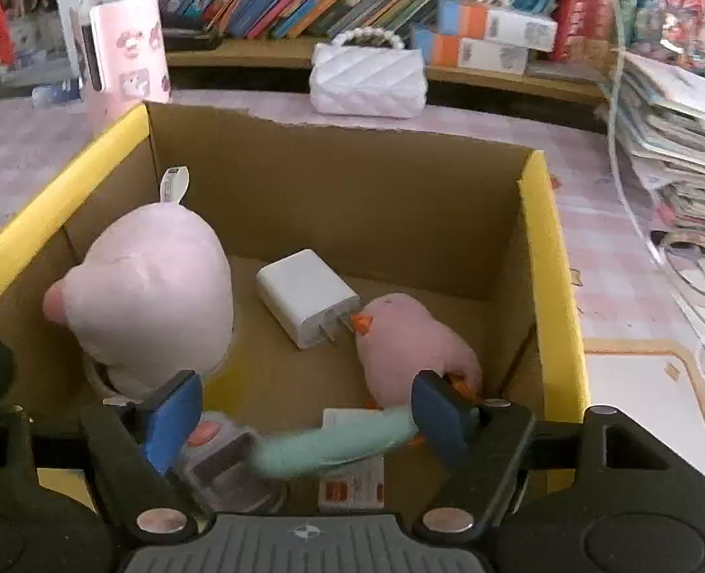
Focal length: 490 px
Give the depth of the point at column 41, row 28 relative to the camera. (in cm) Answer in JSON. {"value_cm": 63.5}
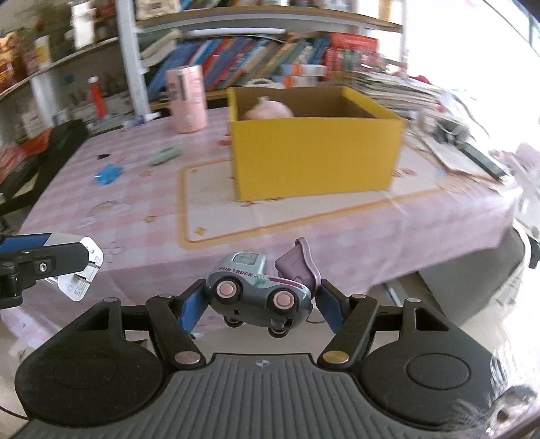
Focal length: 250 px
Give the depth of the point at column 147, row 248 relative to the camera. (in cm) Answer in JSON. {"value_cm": 29.2}
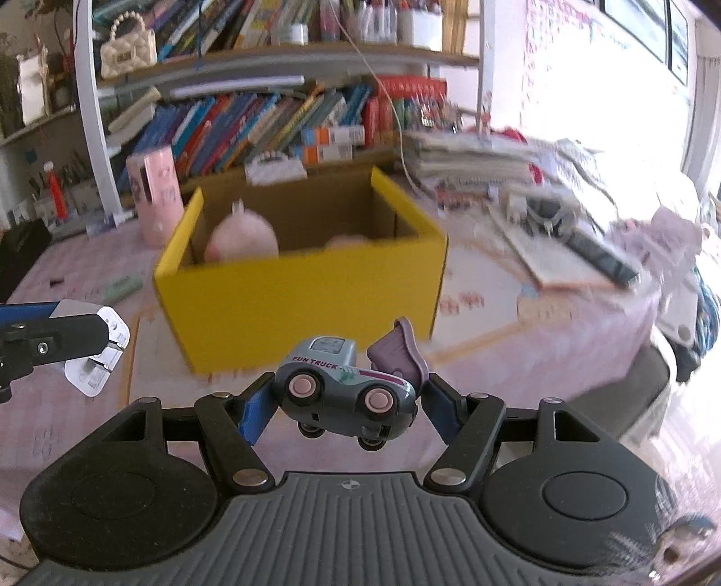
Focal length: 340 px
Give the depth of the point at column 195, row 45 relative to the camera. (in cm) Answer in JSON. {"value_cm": 51.9}
